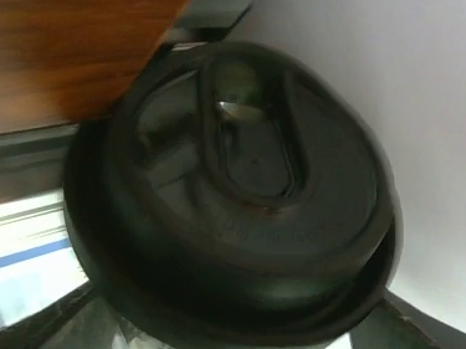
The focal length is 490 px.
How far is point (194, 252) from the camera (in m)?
0.095
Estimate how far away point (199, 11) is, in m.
0.126
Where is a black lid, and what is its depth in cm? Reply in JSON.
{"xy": [230, 196], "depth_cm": 10.3}
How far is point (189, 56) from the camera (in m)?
0.121
